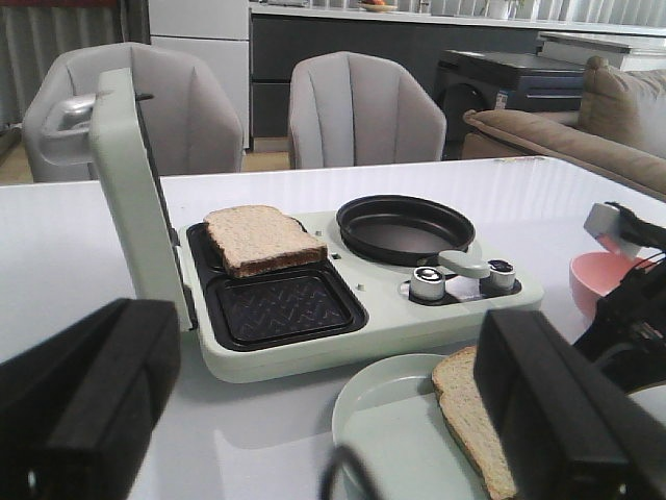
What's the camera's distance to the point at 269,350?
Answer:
0.410 m.
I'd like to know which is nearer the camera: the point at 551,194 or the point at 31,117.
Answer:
The point at 551,194.
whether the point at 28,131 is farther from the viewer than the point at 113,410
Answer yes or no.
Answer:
Yes.
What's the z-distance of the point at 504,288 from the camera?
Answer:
0.519 m.
